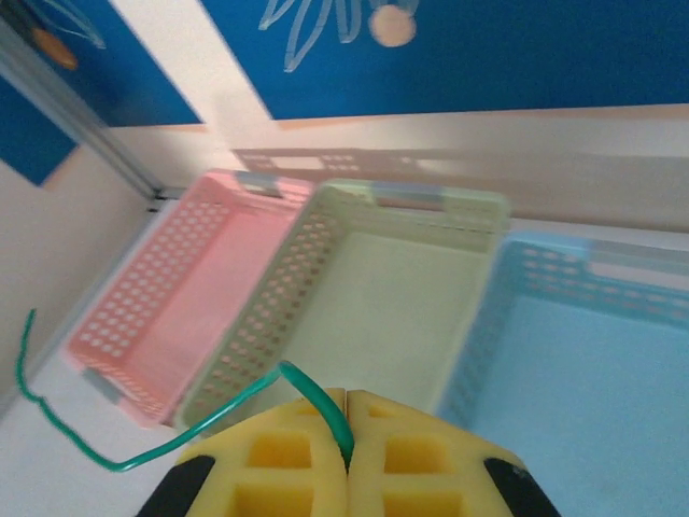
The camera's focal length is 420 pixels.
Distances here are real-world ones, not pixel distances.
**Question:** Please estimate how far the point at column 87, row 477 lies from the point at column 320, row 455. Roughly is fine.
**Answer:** Straight line: 534 millimeters.

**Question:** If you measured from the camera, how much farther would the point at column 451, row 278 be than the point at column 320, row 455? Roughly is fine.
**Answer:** Roughly 363 millimeters farther from the camera.

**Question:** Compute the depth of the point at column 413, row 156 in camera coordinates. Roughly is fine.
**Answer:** I'd estimate 458 millimeters.

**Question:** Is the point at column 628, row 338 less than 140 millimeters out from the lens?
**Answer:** No

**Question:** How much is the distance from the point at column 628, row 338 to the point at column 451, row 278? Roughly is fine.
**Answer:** 157 millimeters

